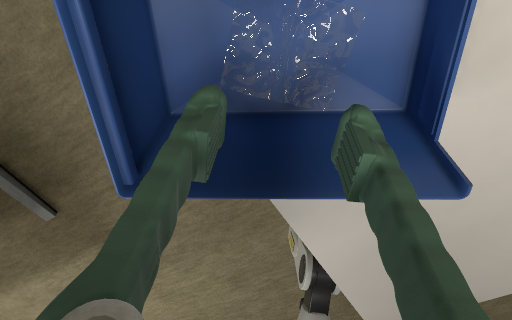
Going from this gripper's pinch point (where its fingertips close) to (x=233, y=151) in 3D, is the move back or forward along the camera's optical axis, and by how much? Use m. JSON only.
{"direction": "forward", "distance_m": 0.108}

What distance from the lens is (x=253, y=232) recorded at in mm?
1456

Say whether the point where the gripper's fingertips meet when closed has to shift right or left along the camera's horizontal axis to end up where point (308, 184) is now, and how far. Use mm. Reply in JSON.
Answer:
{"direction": "right", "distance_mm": 24}

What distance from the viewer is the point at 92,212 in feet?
4.738

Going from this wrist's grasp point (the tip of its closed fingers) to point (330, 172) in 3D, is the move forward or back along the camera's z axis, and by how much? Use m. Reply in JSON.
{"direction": "forward", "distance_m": 0.080}

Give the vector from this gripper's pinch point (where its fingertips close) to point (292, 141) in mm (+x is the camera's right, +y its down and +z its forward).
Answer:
(18, 1, 117)

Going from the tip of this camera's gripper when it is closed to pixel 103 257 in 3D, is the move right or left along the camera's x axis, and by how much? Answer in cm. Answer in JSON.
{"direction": "left", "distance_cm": 4.9}

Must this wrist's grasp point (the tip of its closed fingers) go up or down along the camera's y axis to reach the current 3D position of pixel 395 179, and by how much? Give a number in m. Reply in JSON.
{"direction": "down", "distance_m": 0.024}

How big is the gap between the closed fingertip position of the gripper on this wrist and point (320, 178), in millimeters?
87

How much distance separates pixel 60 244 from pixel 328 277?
129.3 cm

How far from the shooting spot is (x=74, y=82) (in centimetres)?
113.2

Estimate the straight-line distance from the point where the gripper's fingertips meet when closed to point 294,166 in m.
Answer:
0.092

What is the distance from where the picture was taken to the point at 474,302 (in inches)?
3.44

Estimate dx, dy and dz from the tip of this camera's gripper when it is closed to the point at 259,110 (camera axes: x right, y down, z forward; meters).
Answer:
(-0.009, -0.030, 0.159)

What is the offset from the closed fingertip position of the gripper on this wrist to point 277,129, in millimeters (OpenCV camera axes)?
(7, -10, 134)

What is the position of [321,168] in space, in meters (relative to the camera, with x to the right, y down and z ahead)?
(0.048, 0.006, 0.260)

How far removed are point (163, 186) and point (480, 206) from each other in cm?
39.4

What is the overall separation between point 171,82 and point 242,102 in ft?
0.222

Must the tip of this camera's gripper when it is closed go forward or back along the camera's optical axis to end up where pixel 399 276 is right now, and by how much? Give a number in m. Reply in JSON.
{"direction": "back", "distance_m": 0.067}

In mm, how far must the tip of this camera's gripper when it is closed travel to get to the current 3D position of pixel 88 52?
117
